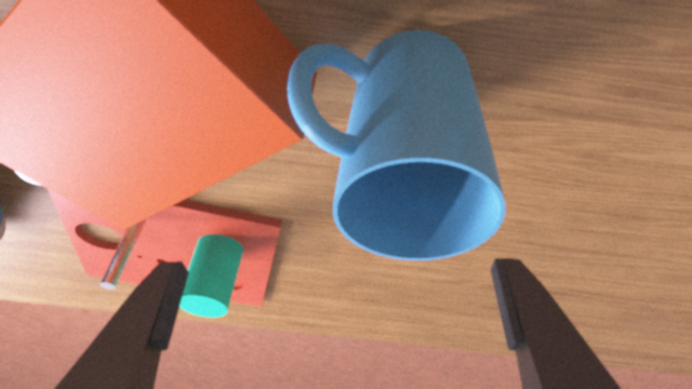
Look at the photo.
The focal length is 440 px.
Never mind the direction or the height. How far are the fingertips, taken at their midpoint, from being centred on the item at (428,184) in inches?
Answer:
2.2
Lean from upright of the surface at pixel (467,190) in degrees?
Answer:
3
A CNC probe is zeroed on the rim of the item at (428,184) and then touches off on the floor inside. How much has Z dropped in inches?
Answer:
3.6
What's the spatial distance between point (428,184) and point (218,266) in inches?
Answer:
8.0
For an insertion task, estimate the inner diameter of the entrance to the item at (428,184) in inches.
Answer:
2.7
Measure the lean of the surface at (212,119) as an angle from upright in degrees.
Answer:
90
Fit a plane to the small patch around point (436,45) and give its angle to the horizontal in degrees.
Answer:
86
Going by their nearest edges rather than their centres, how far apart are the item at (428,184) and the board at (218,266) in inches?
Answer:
5.6
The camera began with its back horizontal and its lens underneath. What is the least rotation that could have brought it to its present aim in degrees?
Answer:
51
